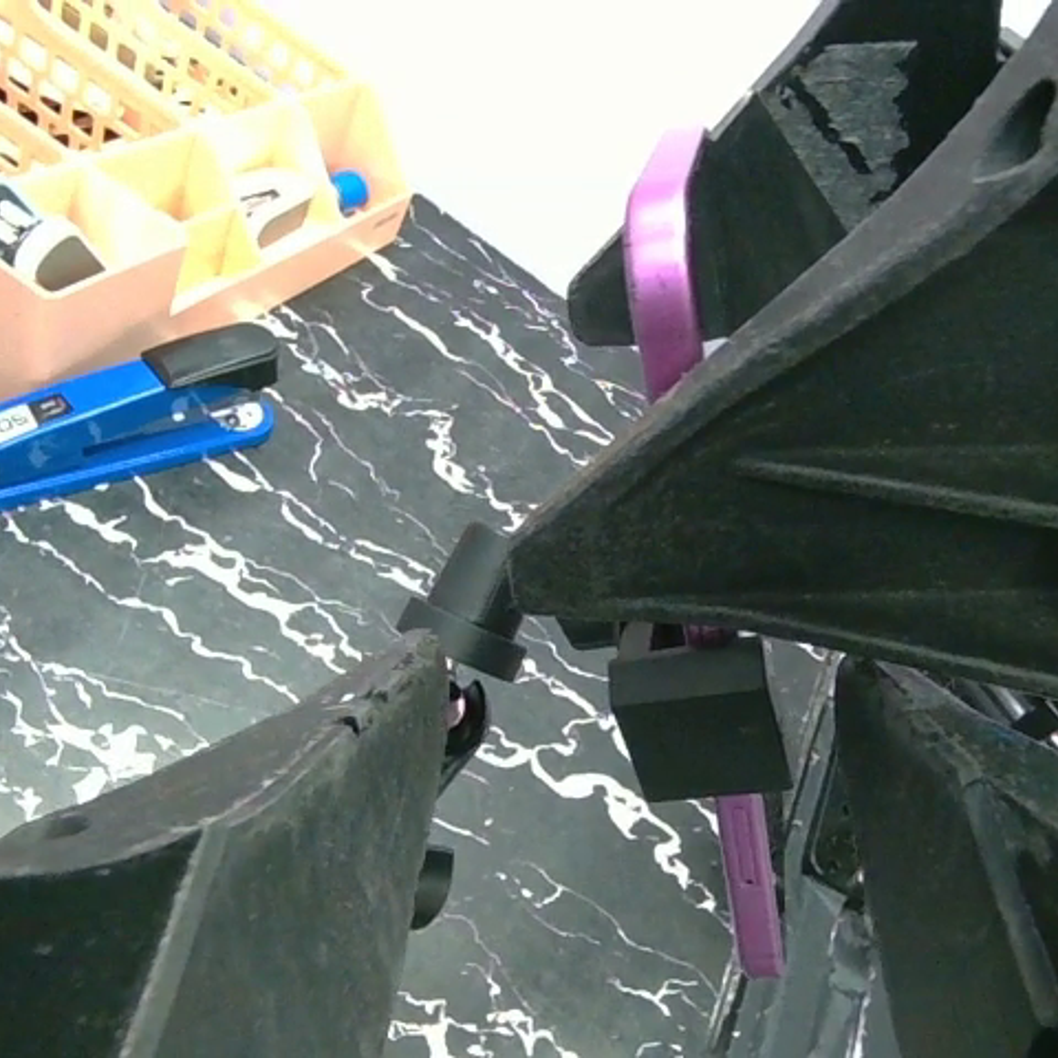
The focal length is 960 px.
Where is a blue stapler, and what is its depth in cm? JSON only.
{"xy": [173, 408], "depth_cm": 45.0}
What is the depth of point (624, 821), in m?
0.47
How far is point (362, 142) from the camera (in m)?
0.65
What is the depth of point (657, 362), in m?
0.12
